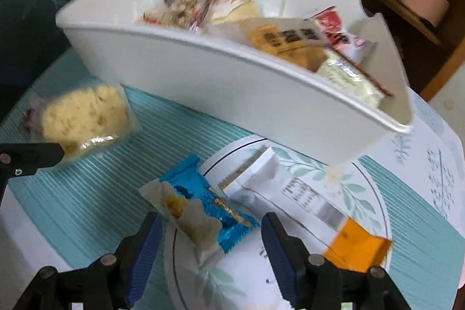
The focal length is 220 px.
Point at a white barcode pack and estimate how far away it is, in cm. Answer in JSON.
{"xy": [265, 188], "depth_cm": 15.0}
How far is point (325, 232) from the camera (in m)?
0.12
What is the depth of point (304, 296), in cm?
6.2
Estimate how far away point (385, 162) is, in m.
0.18
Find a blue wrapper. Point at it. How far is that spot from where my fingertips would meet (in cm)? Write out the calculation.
Where the fingertips would meet: pixel (213, 220), depth ≈ 12.9 cm
Blue wrapper: pixel (185, 178), depth ≈ 15.2 cm
Forward = object depth − fingertip depth = 15.2 − 12.9 = 2.3 cm
Right of the fingertips ≈ -1.9 cm
Down from the fingertips ≈ -2.3 cm
Total distance = √(forward² + right² + down²) = √(2.3² + (-1.9)² + (-2.3)²) = 3.8 cm
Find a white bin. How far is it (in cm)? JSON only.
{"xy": [227, 80], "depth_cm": 13.9}
